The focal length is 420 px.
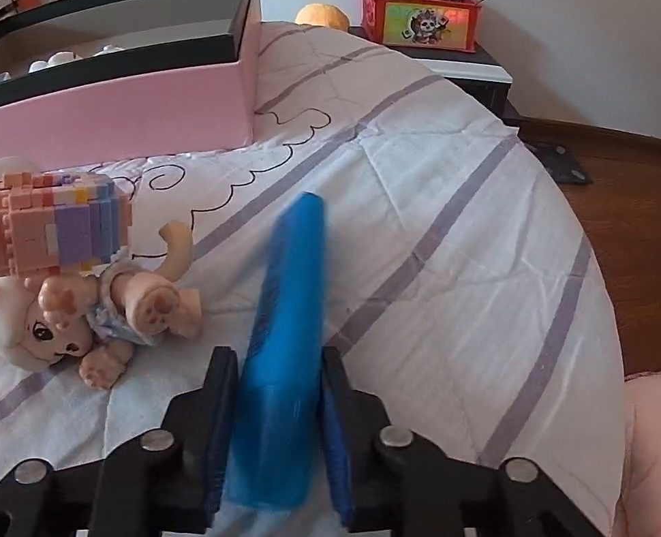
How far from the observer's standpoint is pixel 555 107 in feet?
4.872

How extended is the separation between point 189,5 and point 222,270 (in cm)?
31.6

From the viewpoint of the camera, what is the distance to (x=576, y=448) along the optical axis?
0.104 metres

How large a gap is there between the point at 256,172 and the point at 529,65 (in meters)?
1.590

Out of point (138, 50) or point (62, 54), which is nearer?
point (138, 50)

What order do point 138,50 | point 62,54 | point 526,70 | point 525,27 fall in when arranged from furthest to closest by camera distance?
1. point 526,70
2. point 525,27
3. point 62,54
4. point 138,50

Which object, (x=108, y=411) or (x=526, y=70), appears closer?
(x=108, y=411)

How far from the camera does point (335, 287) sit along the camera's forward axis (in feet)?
0.467

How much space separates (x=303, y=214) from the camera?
149 mm

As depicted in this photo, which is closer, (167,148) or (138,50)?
(138,50)

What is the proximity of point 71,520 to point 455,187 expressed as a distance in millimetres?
180

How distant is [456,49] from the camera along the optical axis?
109.8 cm

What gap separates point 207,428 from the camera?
0.262ft

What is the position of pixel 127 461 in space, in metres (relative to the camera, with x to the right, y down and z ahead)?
(-0.036, 0.036, 0.065)

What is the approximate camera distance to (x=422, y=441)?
3.12 inches

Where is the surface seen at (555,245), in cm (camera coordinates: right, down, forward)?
(9.5, -0.9, 15.9)

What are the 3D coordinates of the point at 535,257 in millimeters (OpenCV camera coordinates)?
(82, -4, 153)

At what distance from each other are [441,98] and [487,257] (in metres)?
0.129

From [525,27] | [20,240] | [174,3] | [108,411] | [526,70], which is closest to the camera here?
[20,240]

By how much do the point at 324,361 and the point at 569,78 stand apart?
1.787 meters

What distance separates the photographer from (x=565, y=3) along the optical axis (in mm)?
1139

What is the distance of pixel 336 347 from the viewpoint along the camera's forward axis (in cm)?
12.7

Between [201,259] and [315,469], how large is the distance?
86mm
